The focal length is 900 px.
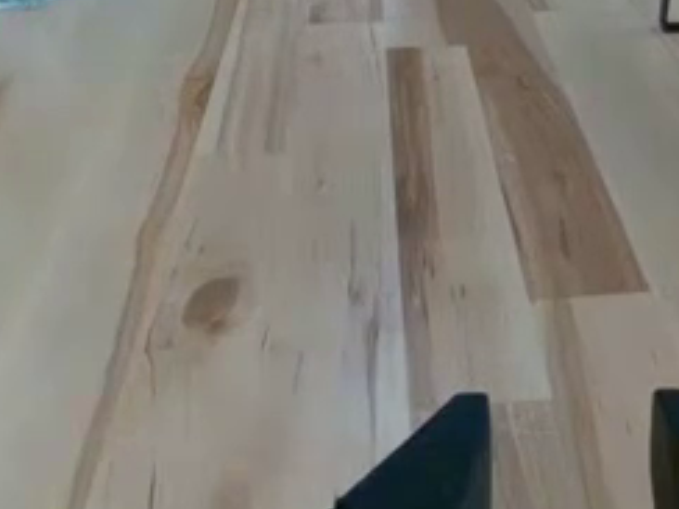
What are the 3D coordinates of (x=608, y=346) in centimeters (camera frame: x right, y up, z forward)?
(8.9, -3.0, 28.8)

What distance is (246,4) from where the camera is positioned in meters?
0.575

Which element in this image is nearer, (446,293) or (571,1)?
(446,293)

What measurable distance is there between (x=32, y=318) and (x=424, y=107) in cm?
20.8

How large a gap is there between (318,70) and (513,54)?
106 mm

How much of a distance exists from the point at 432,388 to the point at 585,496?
6.1cm

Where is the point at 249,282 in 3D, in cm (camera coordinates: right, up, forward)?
(-3.1, -1.0, 33.5)

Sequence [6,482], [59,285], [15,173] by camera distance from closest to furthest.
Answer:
1. [6,482]
2. [59,285]
3. [15,173]

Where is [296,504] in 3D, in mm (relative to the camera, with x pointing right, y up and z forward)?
(-11, -68, 248)

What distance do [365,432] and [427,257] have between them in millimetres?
91

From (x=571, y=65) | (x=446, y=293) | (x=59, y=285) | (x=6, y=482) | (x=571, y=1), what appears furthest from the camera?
(x=571, y=1)

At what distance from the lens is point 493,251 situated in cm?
33.9

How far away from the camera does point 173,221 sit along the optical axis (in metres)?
0.373

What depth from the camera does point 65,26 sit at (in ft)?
1.831

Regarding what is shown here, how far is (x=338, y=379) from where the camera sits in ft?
0.945

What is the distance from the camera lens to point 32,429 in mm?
283

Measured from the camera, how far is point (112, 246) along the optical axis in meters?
0.363

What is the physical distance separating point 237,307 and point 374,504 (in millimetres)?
251

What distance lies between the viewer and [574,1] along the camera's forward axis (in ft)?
1.811

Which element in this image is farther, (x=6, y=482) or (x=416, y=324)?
(x=416, y=324)

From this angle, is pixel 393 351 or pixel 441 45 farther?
pixel 441 45

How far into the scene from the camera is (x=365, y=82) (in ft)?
1.539

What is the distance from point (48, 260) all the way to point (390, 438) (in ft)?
0.529
